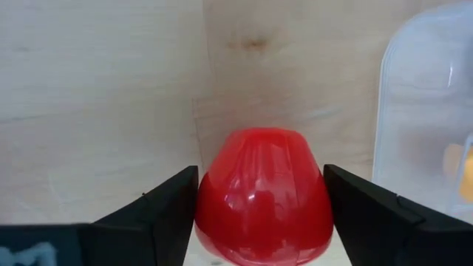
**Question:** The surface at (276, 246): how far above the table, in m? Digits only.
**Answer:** 0.056

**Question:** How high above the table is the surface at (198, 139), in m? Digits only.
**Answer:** 0.000

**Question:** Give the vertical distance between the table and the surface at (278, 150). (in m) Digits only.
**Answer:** 0.039

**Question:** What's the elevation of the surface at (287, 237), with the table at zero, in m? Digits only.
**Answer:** 0.055

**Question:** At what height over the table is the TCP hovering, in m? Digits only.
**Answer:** 0.019

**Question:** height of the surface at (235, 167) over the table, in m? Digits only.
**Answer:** 0.041

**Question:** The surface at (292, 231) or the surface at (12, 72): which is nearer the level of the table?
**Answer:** surface at (12, 72)

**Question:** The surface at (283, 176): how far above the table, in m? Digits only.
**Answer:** 0.045

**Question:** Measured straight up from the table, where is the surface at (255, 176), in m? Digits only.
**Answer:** 0.045

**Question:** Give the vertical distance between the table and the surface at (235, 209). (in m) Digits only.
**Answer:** 0.049

